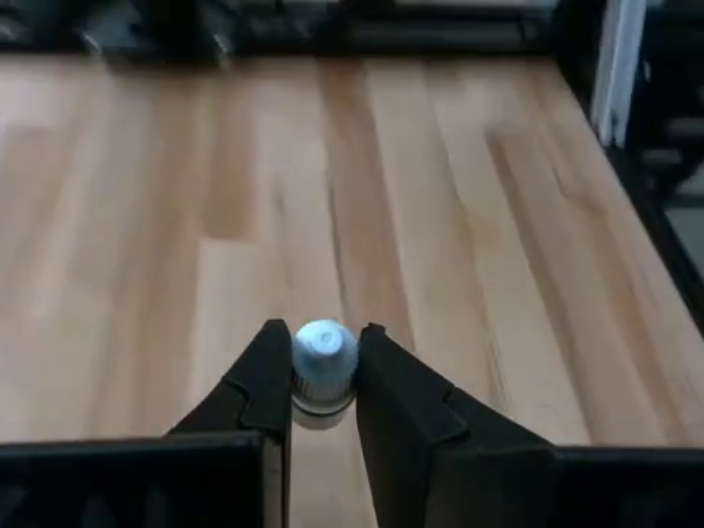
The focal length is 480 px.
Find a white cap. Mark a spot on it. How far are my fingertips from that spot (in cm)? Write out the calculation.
Where the fingertips would meet: at (338, 351), depth ~ 11.0 cm
White cap: at (324, 357), depth ~ 9.1 cm
Ahead = object depth - fingertip depth = 9.1 - 11.0 = -1.9 cm
Right of the fingertips ~ -0.4 cm
Down from the fingertips ~ -0.2 cm
Straight-line distance = sqrt(ahead**2 + right**2 + down**2) = sqrt((-1.9)**2 + (-0.4)**2 + (-0.2)**2) = 2.0 cm
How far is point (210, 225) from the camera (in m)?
0.322
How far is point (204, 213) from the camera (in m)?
0.326
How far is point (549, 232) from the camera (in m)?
0.331
